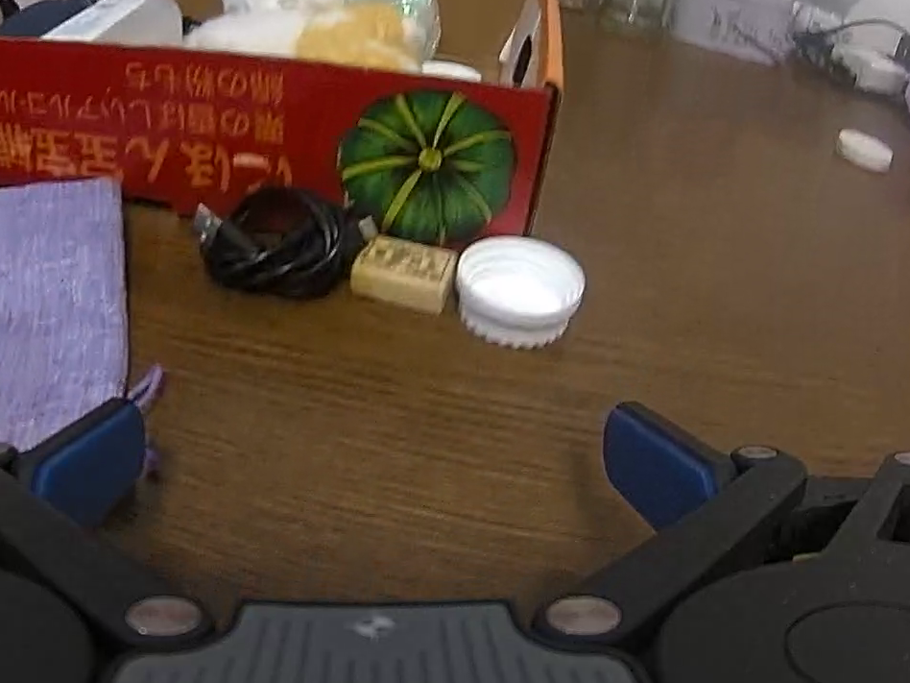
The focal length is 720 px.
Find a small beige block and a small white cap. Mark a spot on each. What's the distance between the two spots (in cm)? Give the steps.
Small beige block: at (410, 274), depth ≈ 23.3 cm
Small white cap: at (521, 287), depth ≈ 22.4 cm
Gap across the image ≈ 3.5 cm
Depth gap = 23.3 - 22.4 = 0.9 cm
Straight-line distance = sqrt(gap across the image^2 + depth gap^2) = sqrt(3.5^2 + 0.9^2) = 3.6 cm
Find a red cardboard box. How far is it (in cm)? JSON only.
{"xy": [447, 161], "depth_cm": 23.7}
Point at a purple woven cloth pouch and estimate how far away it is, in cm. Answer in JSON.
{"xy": [26, 343], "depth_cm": 19.8}
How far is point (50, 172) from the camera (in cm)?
27.2
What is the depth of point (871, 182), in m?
0.36
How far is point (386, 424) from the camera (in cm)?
19.5
